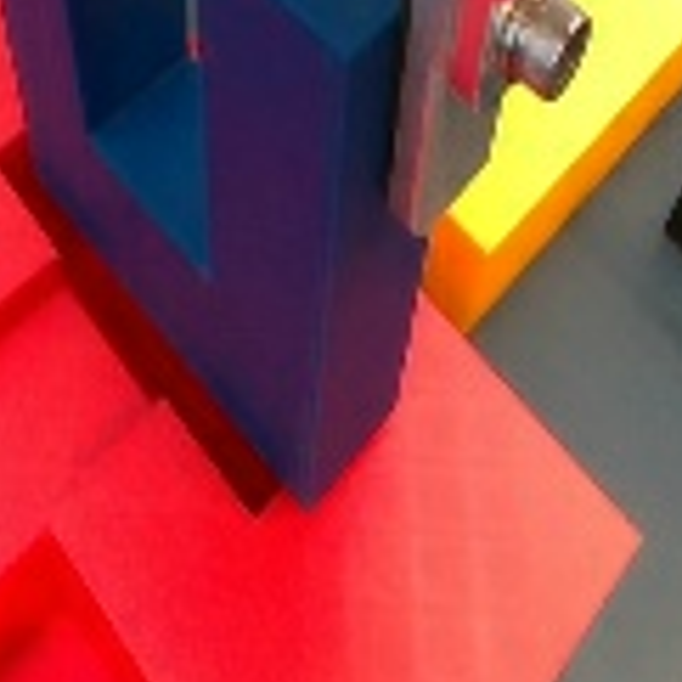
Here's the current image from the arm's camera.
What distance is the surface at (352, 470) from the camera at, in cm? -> roughly 20.5 cm
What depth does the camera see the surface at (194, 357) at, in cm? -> roughly 20.5 cm
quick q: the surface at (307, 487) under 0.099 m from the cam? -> no
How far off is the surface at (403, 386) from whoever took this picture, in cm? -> roughly 21.6 cm
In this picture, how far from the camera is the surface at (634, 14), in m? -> roughly 0.309 m
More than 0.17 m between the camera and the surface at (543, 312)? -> yes
